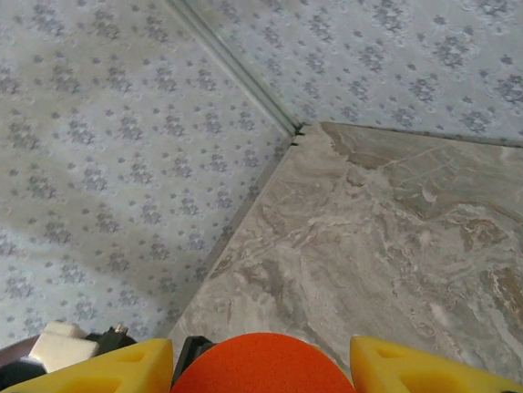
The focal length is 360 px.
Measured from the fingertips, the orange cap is 12 mm away.
